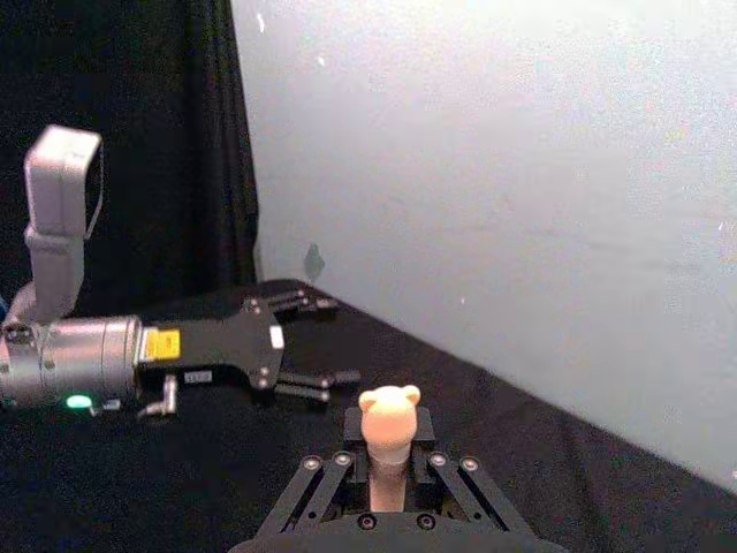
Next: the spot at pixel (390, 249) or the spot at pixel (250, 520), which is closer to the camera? the spot at pixel (250, 520)
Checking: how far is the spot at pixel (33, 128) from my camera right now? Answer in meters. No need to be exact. about 0.72 meters
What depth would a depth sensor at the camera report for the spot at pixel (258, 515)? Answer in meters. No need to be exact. about 0.34 meters
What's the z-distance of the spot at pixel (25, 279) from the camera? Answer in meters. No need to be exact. about 0.76 meters
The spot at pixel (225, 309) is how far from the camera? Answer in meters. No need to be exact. about 0.72 meters
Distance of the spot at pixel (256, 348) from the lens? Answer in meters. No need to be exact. about 0.32 meters
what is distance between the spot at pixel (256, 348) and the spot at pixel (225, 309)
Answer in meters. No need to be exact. about 0.42 meters
